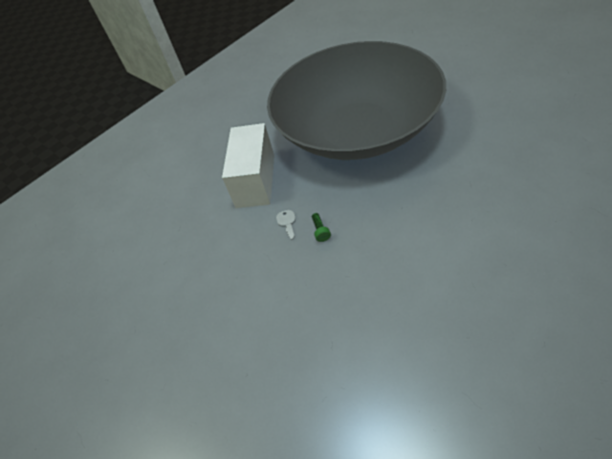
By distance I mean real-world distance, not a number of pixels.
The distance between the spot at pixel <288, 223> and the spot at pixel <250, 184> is 5 centimetres.
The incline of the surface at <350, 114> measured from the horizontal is 0 deg.
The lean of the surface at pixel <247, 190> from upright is 0 deg.
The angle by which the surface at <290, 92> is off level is 56 deg.
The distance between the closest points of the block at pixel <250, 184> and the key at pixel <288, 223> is 2 centimetres.
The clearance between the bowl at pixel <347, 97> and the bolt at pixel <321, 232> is 6 centimetres.
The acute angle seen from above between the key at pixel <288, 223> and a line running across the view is 77 deg.
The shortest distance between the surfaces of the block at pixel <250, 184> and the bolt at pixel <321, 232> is 5 centimetres.
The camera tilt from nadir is 40 deg.
